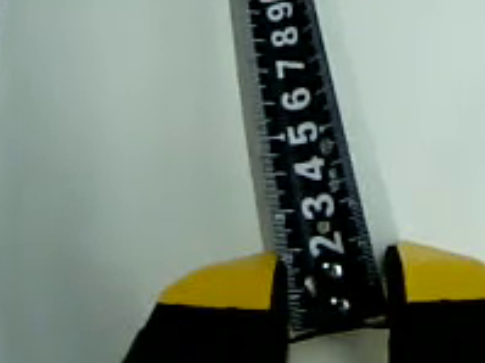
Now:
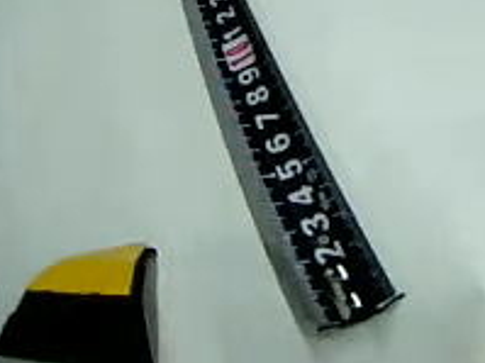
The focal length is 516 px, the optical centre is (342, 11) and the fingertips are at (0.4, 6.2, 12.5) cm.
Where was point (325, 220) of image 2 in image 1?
[330, 204]
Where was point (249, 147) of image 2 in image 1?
[262, 96]
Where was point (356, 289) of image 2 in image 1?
[348, 293]
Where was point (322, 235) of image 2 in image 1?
[324, 221]
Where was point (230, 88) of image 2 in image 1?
[255, 21]
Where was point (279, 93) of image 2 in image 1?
[309, 39]
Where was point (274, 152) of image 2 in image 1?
[289, 108]
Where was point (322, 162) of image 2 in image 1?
[342, 131]
